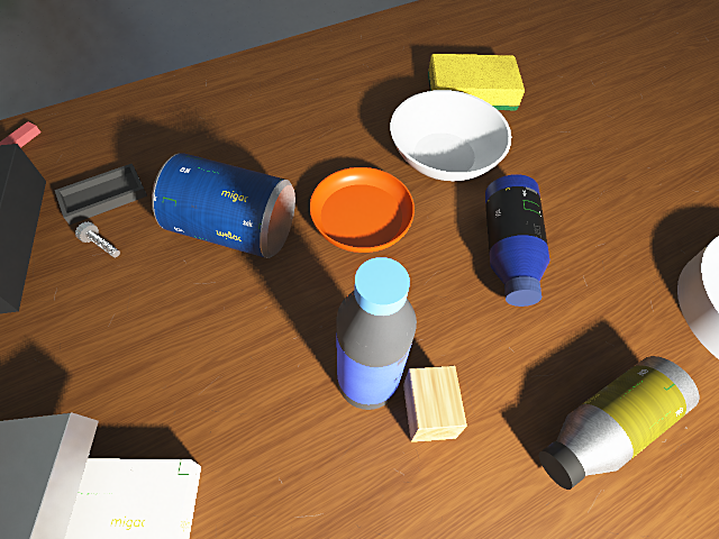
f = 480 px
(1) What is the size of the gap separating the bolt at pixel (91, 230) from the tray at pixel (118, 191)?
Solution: 0.019 m
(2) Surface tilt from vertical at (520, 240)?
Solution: 76 degrees
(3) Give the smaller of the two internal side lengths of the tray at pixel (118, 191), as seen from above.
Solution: 0.032 m
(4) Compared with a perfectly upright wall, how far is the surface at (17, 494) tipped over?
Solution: 68 degrees
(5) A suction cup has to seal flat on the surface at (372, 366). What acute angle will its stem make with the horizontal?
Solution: 0 degrees
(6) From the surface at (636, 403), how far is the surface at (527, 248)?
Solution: 0.144 m
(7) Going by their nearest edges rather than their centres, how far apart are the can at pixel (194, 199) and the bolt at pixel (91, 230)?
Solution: 0.046 m
